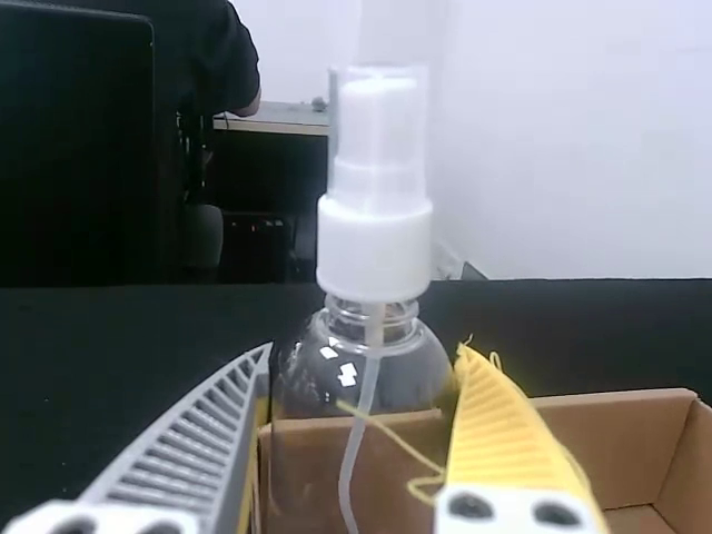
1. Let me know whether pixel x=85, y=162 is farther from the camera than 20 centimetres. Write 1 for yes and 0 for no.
1
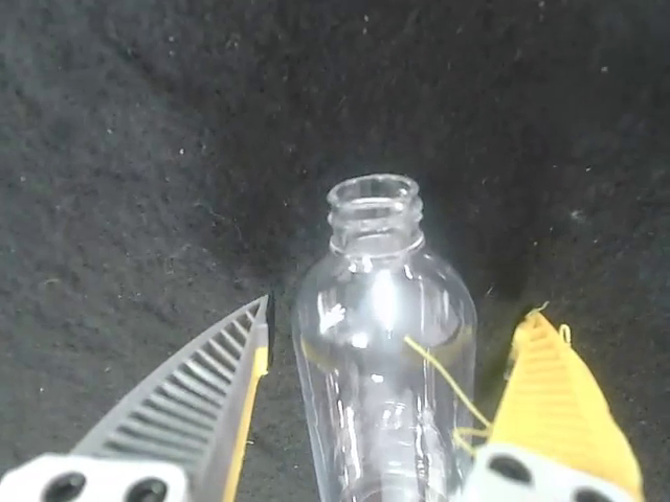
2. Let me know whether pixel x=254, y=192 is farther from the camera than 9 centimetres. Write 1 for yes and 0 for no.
1
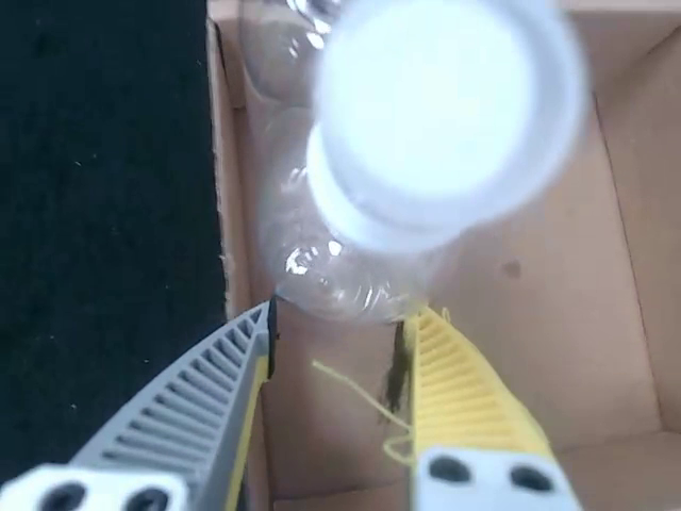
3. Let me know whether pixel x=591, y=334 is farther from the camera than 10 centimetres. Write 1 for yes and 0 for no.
1
